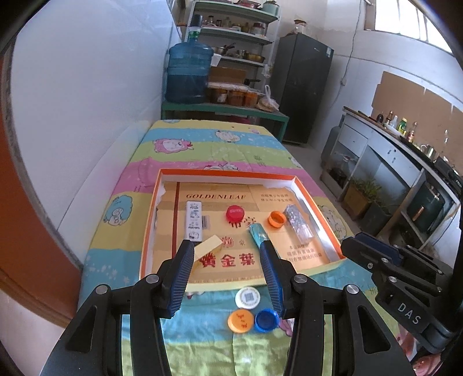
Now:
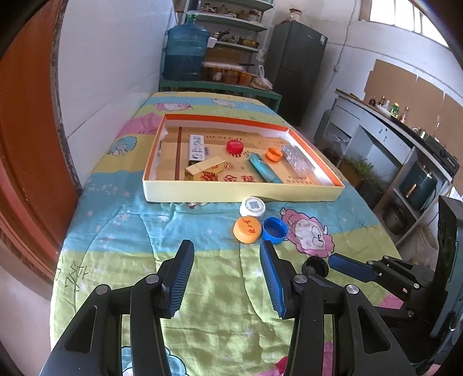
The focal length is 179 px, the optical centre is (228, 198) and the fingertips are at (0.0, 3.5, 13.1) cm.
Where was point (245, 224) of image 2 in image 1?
[238, 319]
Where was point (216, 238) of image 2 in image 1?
[212, 330]
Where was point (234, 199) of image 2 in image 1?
[230, 287]
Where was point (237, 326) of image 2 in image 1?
out of view
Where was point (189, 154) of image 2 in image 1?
[186, 230]
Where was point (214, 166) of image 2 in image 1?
[211, 250]
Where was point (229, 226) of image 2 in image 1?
[223, 319]
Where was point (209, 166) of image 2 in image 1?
[205, 252]
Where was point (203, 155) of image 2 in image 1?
[200, 233]
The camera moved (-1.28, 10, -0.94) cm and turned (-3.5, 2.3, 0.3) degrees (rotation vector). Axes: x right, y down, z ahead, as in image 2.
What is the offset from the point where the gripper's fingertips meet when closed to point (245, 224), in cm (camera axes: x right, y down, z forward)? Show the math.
Match in image 1: (238, 319)
Lens distortion: too large to triangulate
Depth by eye ~ 18.9 cm
Right of the camera = (x - centre x) * depth / focal length = (245 - 228) * 18.9 / 179 = 1.8 cm
Down from the camera = (y - centre y) * depth / focal length = (224 - 198) * 18.9 / 179 = 2.7 cm
Offset = (right, down, depth) - fingertips = (1.8, 2.7, 18.9) - (0.0, 3.5, 13.1) = (1.8, -0.8, 5.8) cm
Would closing now pinch that exact spot? no
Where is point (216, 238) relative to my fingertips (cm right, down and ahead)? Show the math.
Match in image 1: (212, 330)
Lens distortion: too large to triangulate
Depth by eye ~ 18.1 cm
Right of the camera = (x - centre x) * depth / focal length = (216 - 228) * 18.1 / 179 = -1.2 cm
Down from the camera = (y - centre y) * depth / focal length = (238 - 198) * 18.1 / 179 = 4.0 cm
Offset = (right, down, depth) - fingertips = (-1.2, 4.0, 18.1) - (0.0, 3.5, 13.1) = (-1.2, 0.5, 5.0) cm
Would closing now pinch that exact spot? no
